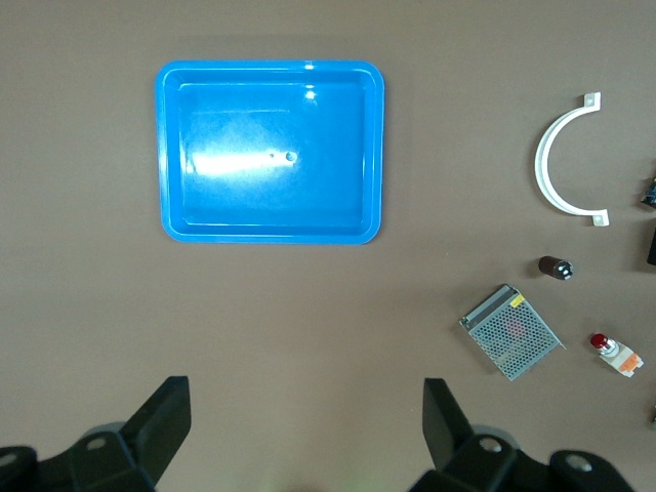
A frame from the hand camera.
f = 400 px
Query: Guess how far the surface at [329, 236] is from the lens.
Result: 60.6 cm
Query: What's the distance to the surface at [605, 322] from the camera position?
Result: 64.5 cm
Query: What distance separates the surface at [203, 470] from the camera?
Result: 69.6 cm
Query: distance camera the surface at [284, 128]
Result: 60.7 cm
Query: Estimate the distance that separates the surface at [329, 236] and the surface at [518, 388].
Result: 41.1 cm
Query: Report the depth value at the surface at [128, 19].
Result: 58.7 cm
